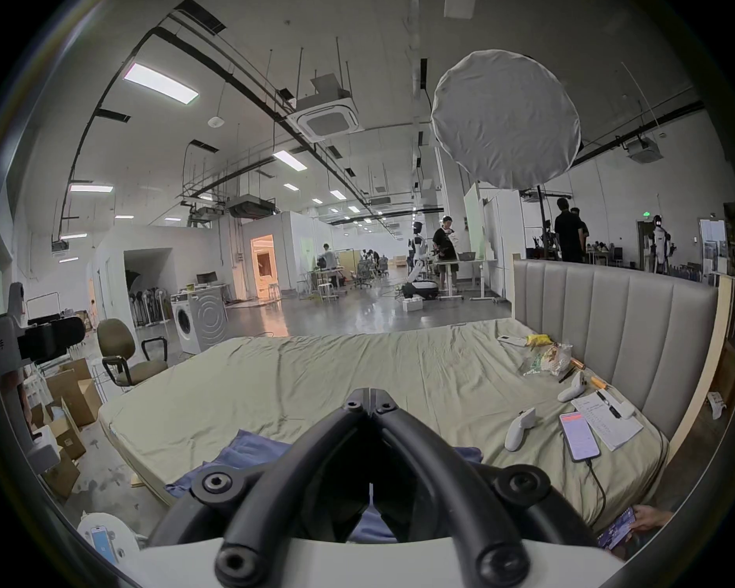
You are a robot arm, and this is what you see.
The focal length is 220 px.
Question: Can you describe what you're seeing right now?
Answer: I see a bed with a pale green sheet and a grey padded headboard in a large, open workspace, with people, desks and robots in the background.

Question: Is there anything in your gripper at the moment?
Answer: I don't see anything clearly held in my gripper, though there's some blue cloth behind it on the bed.

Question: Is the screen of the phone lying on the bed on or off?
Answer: It's on.

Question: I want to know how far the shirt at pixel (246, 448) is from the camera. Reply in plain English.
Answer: It's 0.42 m away.

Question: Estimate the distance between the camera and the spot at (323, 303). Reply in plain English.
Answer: Roughly 5.41 m from the viewpoint.

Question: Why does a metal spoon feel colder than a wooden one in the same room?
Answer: Metal conducts heat away from your hand faster than wood does, so it feels colder even at the same temperature.

